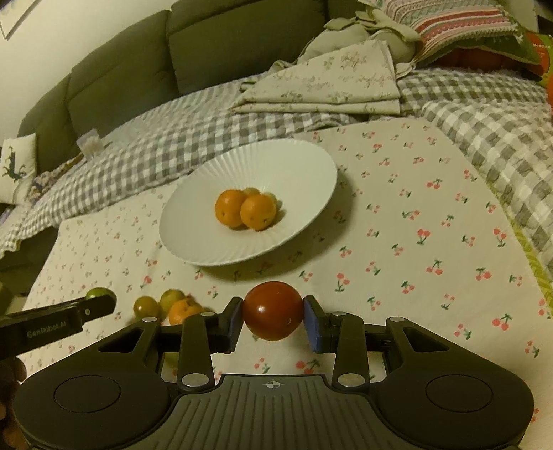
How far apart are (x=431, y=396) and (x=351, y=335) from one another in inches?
1.47

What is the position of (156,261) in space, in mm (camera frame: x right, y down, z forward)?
(-154, 45, 314)

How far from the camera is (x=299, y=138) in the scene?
38.4 centimetres

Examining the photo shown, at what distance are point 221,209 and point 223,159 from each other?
0.116 metres

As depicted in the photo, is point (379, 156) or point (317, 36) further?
point (317, 36)

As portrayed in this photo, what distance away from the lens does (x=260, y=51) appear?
2.407 ft

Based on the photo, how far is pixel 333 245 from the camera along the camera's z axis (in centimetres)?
25.1

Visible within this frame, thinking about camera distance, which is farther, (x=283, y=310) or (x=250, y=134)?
(x=250, y=134)

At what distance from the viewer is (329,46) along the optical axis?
532 millimetres

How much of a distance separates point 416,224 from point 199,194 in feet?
0.872

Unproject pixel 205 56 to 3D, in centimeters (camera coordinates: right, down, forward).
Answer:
(-24.4, -59.4, 77.3)

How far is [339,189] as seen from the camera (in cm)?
30.6

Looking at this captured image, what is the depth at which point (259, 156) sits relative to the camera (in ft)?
1.187

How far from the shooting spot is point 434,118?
0.313m

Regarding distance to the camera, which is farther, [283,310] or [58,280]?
[58,280]

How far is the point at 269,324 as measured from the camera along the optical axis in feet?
0.405

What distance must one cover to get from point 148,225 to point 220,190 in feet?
0.440
